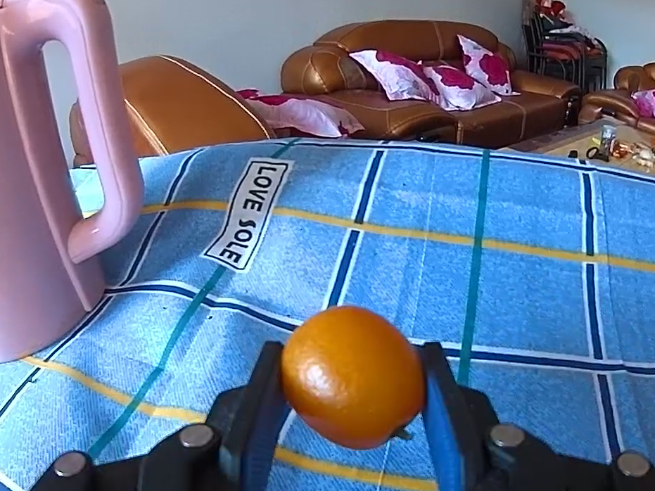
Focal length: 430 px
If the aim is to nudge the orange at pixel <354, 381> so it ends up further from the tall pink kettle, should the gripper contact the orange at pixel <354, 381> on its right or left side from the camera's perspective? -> left
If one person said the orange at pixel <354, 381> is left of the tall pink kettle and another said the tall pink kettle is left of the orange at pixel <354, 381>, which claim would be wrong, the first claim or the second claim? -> the first claim
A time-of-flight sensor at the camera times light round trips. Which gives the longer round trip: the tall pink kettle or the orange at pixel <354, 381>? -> the tall pink kettle
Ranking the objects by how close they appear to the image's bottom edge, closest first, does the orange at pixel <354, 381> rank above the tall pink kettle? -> yes
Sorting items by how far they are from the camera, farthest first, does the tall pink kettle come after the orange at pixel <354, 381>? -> no
